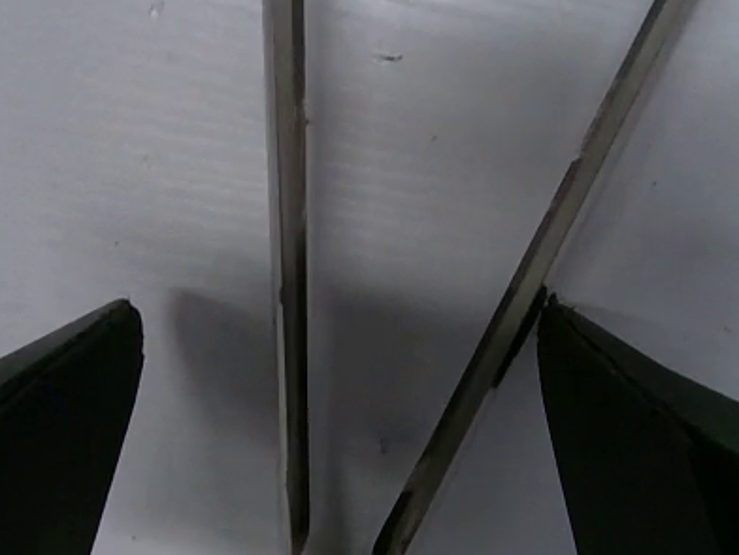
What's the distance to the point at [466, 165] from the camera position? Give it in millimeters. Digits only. 141
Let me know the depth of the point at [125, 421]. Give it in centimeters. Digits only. 14.2
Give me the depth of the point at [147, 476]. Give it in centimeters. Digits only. 17.6
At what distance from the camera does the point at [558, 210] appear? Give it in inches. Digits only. 5.6
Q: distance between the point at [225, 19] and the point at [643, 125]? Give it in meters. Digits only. 0.081
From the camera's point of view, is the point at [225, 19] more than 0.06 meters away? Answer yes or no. Yes.
